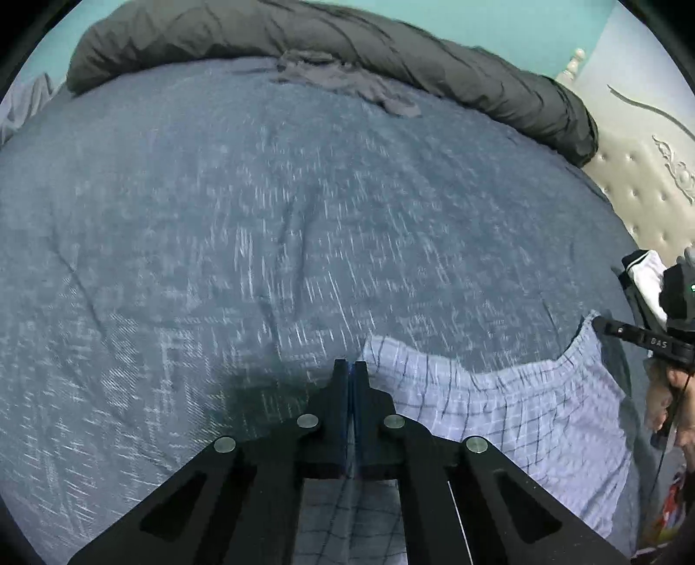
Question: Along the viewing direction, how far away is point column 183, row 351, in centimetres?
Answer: 11.3

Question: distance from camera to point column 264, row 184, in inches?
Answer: 7.3

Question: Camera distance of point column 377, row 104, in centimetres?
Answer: 36.4

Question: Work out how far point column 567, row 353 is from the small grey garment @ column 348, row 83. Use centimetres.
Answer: 52.4

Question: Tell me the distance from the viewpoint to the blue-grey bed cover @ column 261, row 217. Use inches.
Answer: 6.7

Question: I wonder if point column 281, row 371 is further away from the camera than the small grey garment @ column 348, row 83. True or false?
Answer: False.

